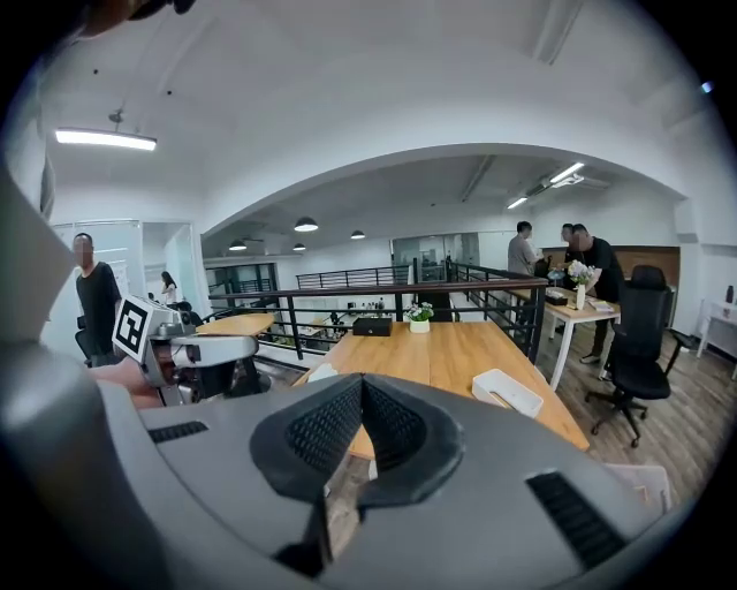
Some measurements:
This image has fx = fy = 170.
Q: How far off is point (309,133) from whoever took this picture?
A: Around 1.49 meters.
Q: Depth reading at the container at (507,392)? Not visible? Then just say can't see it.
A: Around 0.44 meters.
